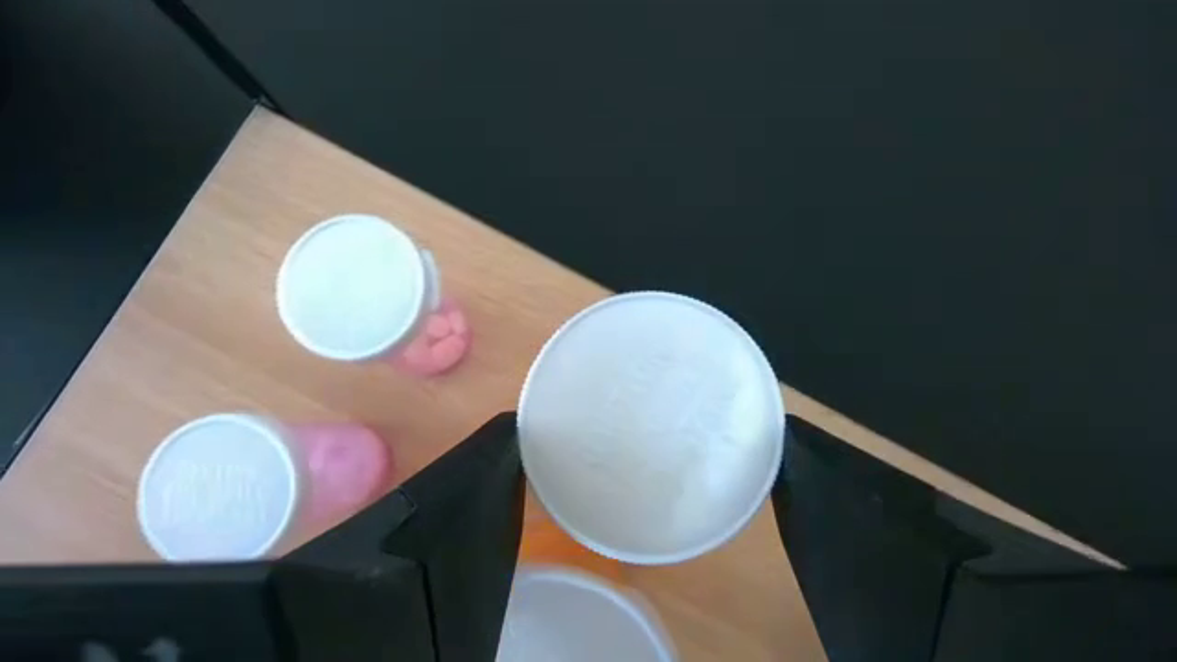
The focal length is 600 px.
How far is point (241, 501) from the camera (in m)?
0.10
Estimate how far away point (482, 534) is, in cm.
7.8
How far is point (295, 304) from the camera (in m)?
0.11
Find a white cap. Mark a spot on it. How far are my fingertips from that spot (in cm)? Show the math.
Where the fingertips would meet: pixel (648, 440), depth ≈ 11.0 cm
White cap: pixel (217, 480), depth ≈ 10.1 cm
Ahead = object depth − fingertip depth = 10.1 − 11.0 = -0.9 cm
Right of the fingertips ≈ -7.5 cm
Down from the fingertips ≈ 0.6 cm
Straight-line distance = √(ahead² + right² + down²) = √((-0.9)² + (-7.5)² + 0.6²) = 7.6 cm
